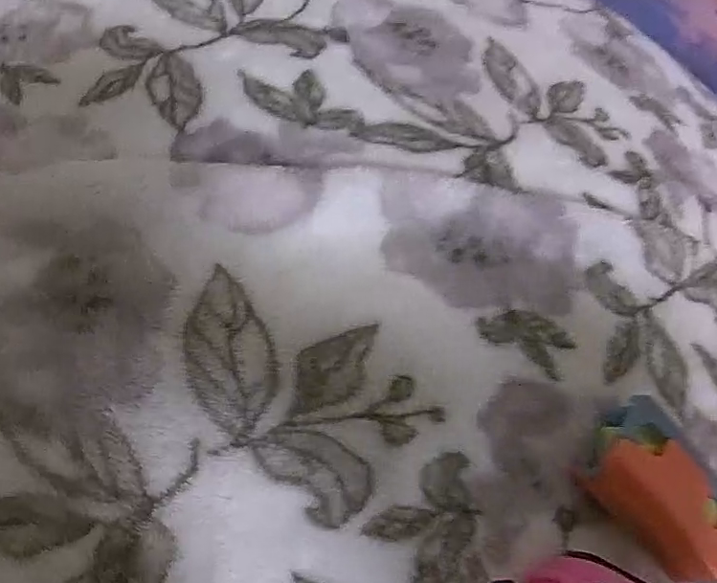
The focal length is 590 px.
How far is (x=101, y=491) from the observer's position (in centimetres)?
13.3

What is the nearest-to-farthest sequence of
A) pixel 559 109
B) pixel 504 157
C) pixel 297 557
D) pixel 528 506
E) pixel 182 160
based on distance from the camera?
pixel 297 557 < pixel 528 506 < pixel 182 160 < pixel 504 157 < pixel 559 109

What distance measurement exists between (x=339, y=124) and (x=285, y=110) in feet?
0.065

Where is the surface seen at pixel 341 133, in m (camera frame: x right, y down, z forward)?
(-0.004, -0.057, 0.208)

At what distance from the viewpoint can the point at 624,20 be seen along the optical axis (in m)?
0.325

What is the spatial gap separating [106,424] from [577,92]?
0.253 metres

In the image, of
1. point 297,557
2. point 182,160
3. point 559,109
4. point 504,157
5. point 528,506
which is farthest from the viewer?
point 559,109

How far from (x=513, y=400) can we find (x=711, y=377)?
10.2 centimetres

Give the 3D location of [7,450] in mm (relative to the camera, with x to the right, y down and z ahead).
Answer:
(-92, 39, 130)

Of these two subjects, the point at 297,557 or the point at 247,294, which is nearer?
the point at 297,557

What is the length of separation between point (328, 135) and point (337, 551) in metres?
0.139

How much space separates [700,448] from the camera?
19.2cm

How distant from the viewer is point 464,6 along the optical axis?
27.4cm

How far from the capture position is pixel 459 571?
0.149 m

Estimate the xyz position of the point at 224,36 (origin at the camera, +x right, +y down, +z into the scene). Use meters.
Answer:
(-0.048, -0.106, 0.221)

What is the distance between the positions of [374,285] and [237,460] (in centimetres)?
6.8

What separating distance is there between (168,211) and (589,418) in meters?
0.149

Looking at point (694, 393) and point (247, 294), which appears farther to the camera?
point (694, 393)

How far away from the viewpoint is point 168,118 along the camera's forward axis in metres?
0.194

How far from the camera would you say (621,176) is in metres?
0.242

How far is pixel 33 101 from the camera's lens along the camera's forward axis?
185mm

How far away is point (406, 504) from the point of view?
6.05 inches

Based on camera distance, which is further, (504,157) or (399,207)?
(504,157)
